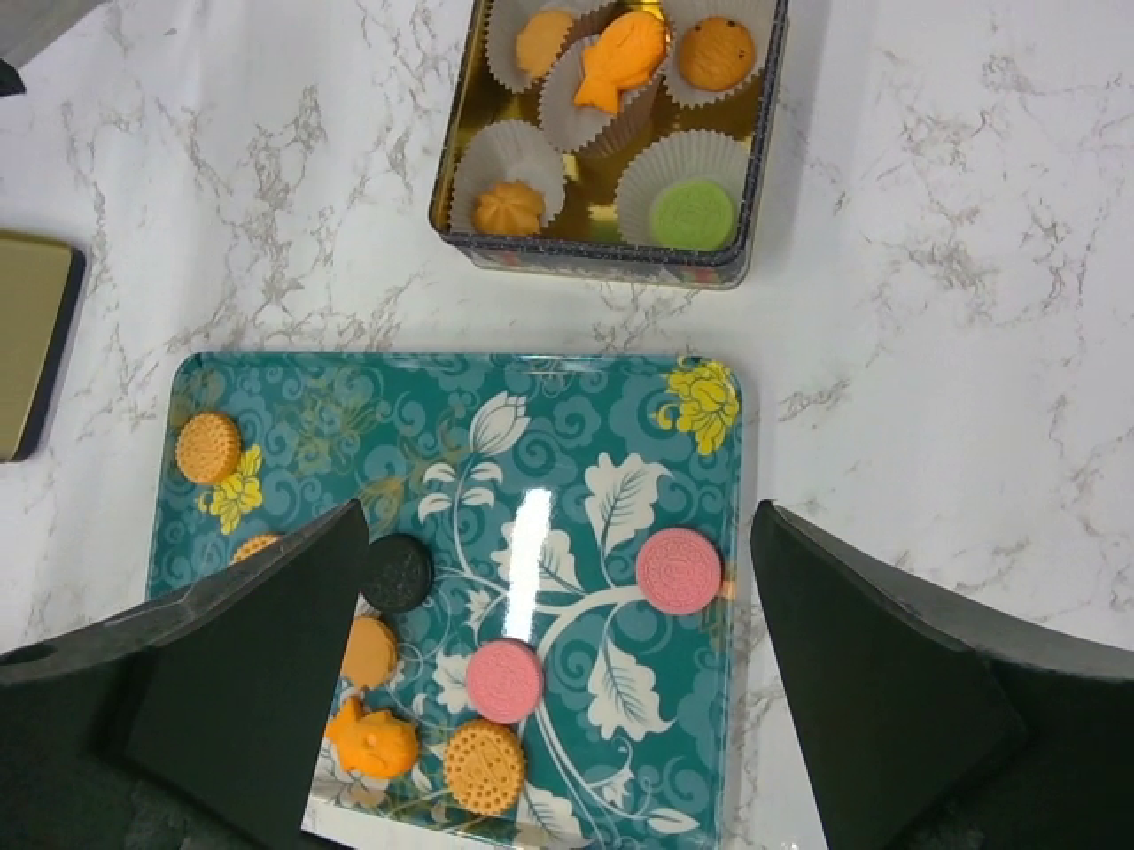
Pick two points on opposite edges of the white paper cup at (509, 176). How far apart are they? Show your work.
True size ≈ 6.6 cm
Endpoints: (454, 176), (566, 176)
Size in pixels = 566 − 454 = 112 px
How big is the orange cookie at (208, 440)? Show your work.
True size ≈ 4.7 cm
Endpoints: (208, 413), (208, 484)
Size in pixels = 484 − 413 = 71 px
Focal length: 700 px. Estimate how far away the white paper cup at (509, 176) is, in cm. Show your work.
Depth = focal length × true size / size in pixels = 700 × 6.6 / 112 = 41.2 cm
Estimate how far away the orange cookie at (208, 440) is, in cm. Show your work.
Depth = focal length × true size / size in pixels = 700 × 4.7 / 71 = 46.3 cm
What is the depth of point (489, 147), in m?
0.41
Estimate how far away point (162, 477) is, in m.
0.46
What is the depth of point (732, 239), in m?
0.33
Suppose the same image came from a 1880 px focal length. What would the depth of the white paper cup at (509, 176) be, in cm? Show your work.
Depth = focal length × true size / size in pixels = 1880 × 6.6 / 112 = 110.8 cm
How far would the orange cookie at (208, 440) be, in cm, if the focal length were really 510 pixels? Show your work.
Depth = focal length × true size / size in pixels = 510 × 4.7 / 71 = 33.8 cm
